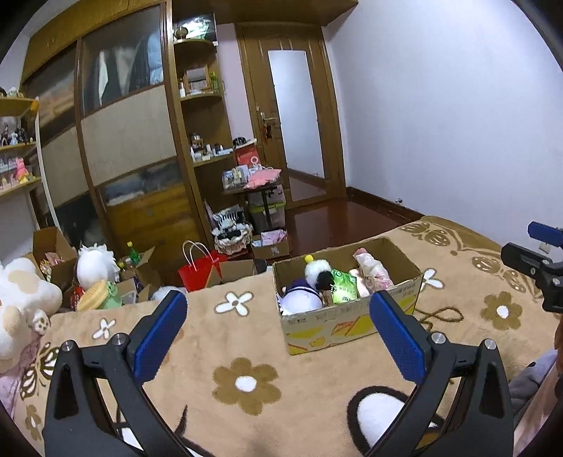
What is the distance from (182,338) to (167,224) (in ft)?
3.756

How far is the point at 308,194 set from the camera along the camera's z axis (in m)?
2.259

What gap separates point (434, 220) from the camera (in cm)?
64.6

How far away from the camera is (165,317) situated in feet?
0.264

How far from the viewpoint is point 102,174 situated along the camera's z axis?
3.316ft

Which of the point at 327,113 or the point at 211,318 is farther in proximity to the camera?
the point at 327,113

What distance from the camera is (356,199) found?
88.14 inches

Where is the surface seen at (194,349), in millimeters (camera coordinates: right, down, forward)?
(-165, 236, 357)

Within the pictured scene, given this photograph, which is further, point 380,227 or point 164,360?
point 380,227

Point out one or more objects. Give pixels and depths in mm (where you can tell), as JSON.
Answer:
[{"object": "cream plush", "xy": [21, 302]}, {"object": "black-and-white fuzzy toy", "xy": [318, 274], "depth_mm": 362}, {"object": "tan flowered blanket", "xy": [246, 337], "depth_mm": 381}, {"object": "white-and-navy plush", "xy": [303, 298], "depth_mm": 309}, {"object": "cardboard box", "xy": [352, 316], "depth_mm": 298}, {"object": "green packet", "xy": [342, 287], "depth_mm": 363}]

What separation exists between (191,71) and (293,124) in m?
1.105

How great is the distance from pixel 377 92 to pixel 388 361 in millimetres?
1901

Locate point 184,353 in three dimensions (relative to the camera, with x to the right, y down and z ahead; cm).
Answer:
(-18.4, 24.3, 34.8)

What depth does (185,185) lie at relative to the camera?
4.066 ft

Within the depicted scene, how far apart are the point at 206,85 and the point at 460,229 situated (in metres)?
1.648

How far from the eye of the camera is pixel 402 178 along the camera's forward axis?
1.542 metres

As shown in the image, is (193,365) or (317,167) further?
(317,167)

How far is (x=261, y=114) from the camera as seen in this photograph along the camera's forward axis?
176.5 cm
